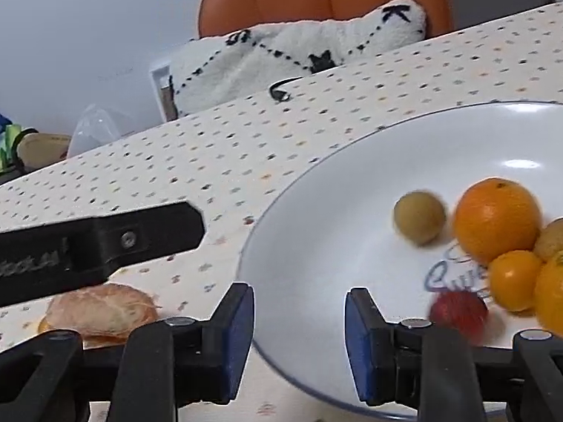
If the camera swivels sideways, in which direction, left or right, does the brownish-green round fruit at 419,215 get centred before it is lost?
right
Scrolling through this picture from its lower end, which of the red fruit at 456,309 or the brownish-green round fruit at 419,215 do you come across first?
the red fruit
